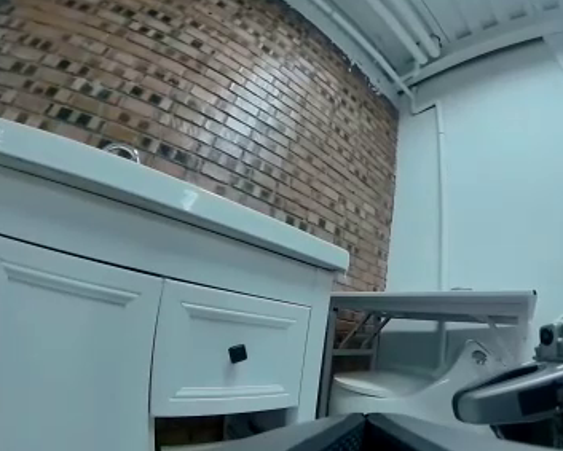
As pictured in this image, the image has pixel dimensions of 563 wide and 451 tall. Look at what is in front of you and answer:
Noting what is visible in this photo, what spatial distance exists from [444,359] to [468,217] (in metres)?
0.767

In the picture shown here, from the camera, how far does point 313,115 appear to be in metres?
1.290

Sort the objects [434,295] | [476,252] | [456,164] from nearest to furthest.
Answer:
[434,295], [476,252], [456,164]

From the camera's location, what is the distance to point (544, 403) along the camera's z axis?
0.224ft

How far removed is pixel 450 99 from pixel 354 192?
1080 mm

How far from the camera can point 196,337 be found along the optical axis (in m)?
0.380

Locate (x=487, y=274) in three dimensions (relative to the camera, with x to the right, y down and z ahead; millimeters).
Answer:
(955, 188, 850)

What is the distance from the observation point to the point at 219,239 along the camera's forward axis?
44.3 cm

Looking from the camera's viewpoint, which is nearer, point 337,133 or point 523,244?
point 523,244

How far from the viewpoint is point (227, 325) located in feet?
1.340

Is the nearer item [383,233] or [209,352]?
[209,352]

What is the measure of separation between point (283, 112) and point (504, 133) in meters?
1.245

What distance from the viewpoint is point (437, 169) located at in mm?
1317

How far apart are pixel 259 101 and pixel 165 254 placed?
3.162 ft

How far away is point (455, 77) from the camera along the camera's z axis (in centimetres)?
148.8

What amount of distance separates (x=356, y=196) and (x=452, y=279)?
2.271 feet

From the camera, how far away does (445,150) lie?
51.98 inches

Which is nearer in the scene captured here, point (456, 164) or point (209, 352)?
point (209, 352)

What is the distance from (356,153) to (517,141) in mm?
948

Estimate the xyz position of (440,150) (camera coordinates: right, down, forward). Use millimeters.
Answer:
(972, -538, 1344)

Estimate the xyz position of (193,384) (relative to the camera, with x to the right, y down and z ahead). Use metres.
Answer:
(-0.162, 0.253, 0.353)

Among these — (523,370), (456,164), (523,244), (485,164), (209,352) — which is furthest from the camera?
(456,164)

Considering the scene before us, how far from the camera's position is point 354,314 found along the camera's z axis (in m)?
1.034
